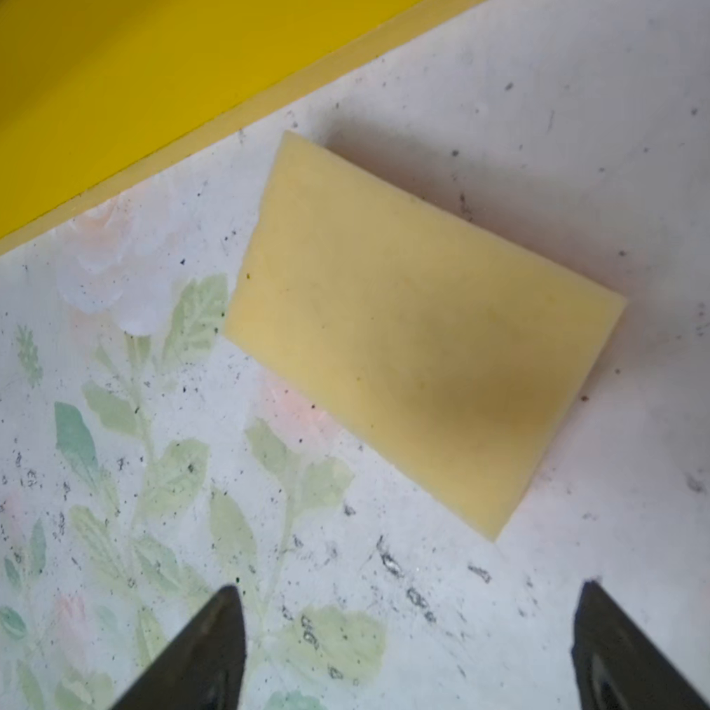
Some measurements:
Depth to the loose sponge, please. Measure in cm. approximately 13.5 centimetres
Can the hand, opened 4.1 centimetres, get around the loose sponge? no
